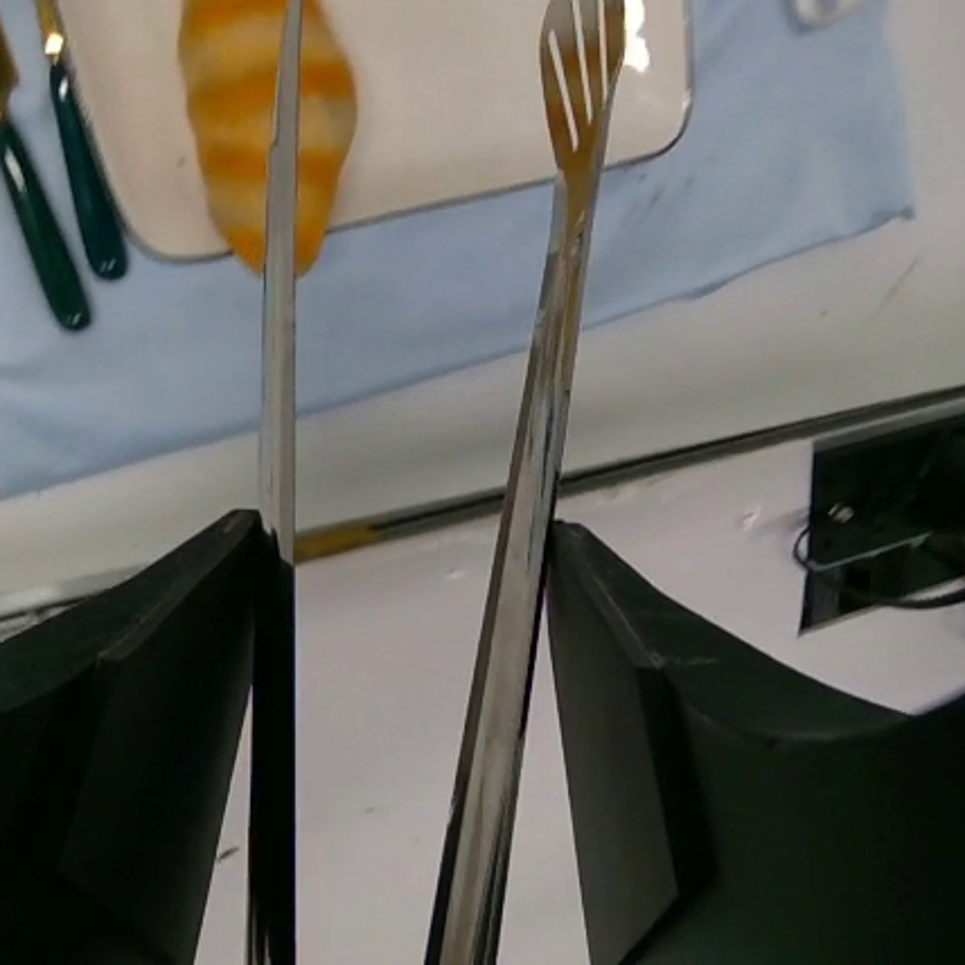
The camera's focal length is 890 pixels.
Input: Could you tell me how far to the left or right the white rectangular plate at (461, 21) is from the fingers? Measure in cm. Digits only. Positive means right.
Output: 1.3
Input: What distance is the bread at (264, 89) from the robot's fingertips? Measure in cm. Digits only.
Output: 21.8
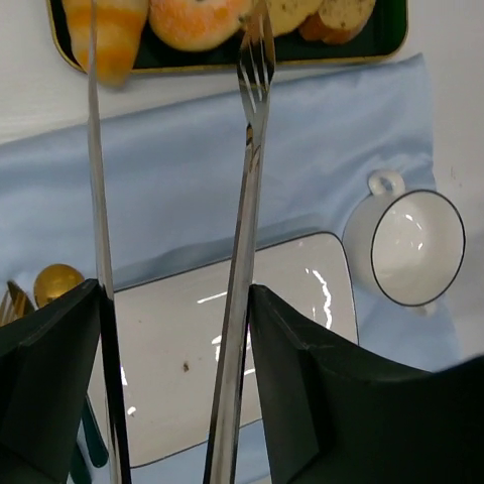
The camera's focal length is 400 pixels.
Input: Could you tell me how far to the left or right the bagel is from the fingers? Measure in cm. Digits only. Positive means right.
Output: 0.8
